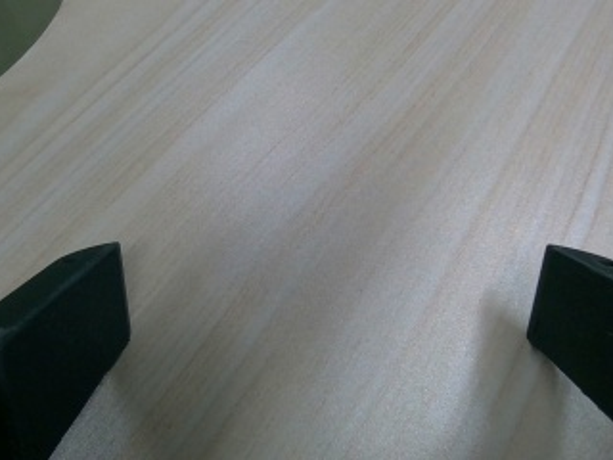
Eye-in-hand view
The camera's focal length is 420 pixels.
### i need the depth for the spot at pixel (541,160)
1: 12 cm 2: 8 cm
1: 12 cm

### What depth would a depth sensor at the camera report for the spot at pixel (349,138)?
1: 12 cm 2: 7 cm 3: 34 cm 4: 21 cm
1: 12 cm

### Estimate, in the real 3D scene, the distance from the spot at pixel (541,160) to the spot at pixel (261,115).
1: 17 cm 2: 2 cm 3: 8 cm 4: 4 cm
3: 8 cm

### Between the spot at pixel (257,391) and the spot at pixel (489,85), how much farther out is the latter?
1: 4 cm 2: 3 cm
1: 4 cm

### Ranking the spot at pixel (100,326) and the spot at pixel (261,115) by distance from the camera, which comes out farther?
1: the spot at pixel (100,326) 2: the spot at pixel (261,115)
2: the spot at pixel (261,115)

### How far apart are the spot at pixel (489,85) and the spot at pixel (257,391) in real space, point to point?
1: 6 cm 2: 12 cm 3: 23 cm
2: 12 cm

